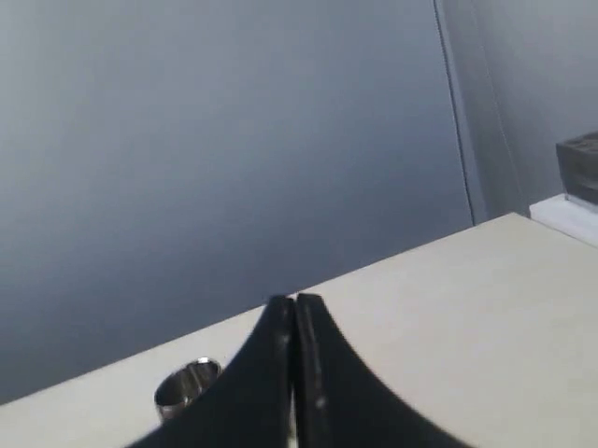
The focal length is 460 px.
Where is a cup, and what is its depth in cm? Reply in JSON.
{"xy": [188, 385], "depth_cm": 47.2}
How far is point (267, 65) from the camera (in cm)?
83.8
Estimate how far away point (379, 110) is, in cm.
91.3
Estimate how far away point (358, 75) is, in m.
0.881
